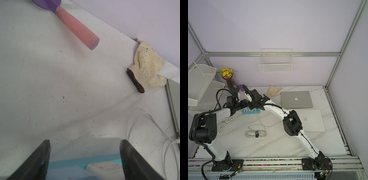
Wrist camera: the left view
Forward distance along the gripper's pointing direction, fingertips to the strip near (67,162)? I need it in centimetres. 2.3 centimetres
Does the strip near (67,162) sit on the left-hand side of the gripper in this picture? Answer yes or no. yes
